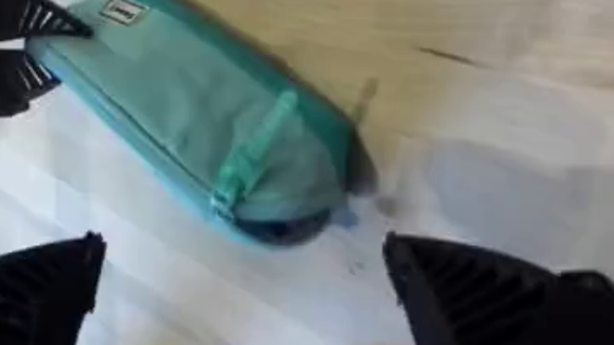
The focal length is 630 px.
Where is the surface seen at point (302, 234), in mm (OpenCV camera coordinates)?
(-3, 33, 336)

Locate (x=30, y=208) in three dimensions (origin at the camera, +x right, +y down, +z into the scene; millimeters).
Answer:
(-275, 35, 597)

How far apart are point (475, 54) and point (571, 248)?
0.333 feet

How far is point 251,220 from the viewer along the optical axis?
1.039 feet

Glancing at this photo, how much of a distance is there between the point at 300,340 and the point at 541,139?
19.5cm

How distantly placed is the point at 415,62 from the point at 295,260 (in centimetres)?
14.3

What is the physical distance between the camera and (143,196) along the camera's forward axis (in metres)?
0.486

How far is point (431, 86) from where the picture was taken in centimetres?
33.3

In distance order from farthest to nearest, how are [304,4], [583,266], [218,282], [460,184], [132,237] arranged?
[132,237] → [218,282] → [304,4] → [460,184] → [583,266]

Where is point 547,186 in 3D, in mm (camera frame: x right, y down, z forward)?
(110, 7, 304)

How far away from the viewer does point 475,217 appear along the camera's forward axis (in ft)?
1.068

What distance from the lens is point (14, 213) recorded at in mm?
615

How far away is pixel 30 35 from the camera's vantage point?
376 millimetres

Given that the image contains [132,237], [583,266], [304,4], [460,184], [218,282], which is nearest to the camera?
[583,266]

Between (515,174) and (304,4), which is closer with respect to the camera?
(515,174)

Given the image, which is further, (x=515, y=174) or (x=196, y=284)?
(x=196, y=284)

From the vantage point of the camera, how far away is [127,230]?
50.3 cm

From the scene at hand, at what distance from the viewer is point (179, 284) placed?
47.3 cm

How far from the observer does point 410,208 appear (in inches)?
13.65

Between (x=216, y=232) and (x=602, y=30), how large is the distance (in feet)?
0.871

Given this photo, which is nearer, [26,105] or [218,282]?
[26,105]

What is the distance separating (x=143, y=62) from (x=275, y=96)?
0.258ft

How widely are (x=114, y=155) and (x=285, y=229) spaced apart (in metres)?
0.231
